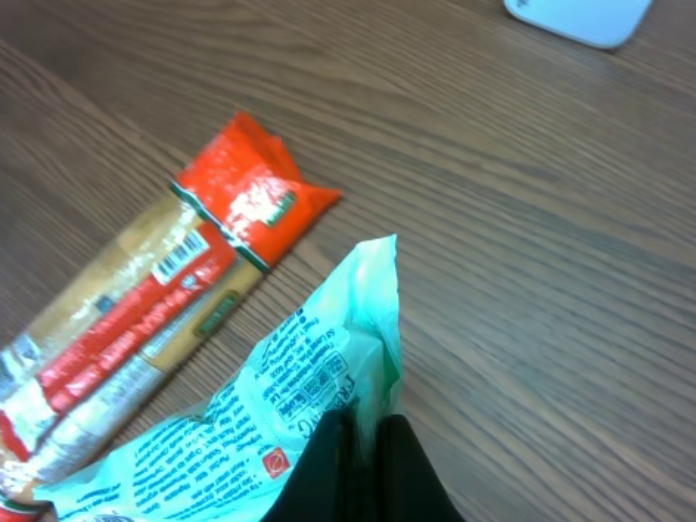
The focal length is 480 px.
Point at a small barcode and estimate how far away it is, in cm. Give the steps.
Position in the image: (193, 245)
Edges: (157, 280), (201, 238)
Size in the image = √((201 − 157)² + (280 − 238)²) = 61 px
Physical size ≈ 3.2 cm
Distance = focal length × physical size / size in the image = 480 × 3.2 / 61 = 25.2 cm
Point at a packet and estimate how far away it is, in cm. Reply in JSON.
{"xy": [40, 410], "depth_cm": 24.9}
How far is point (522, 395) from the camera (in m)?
0.265
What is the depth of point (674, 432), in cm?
25.2
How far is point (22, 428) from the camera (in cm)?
25.0
